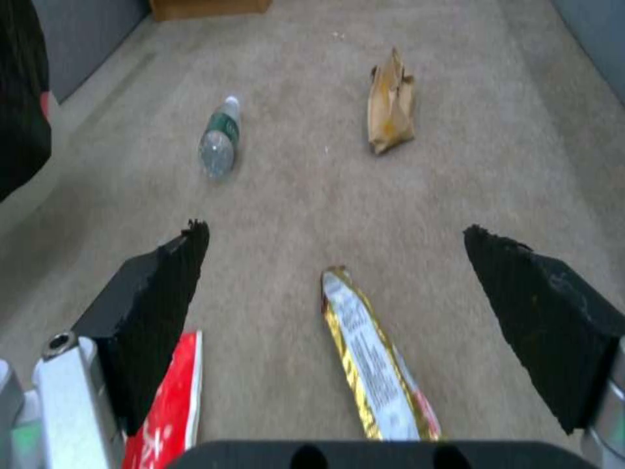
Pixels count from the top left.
### Roughly how far is point x=364, y=71 from the yellow-and-dark snack wrapper at x=375, y=358 in the actual scene?
Around 21.9 inches

### What distance separates the yellow-and-dark snack wrapper at x=375, y=358 from the camera?
Around 12.6 inches

### What's the depth of point x=68, y=25 in this frame?
Around 32.9 inches

### Work out whether point x=155, y=53 or point x=364, y=71 is the more distant one.
Point x=155, y=53

### Kindly provide the distance between point x=553, y=240 and point x=568, y=66.
Around 16.0 inches

### Of point x=216, y=249 and point x=568, y=66, which has the smaller depth?
Point x=216, y=249

### Along the viewing direction, how far away is point x=523, y=81?
Around 24.9 inches

### Please determine how far apart point x=216, y=249 and point x=155, y=53 are.
Around 28.4 inches

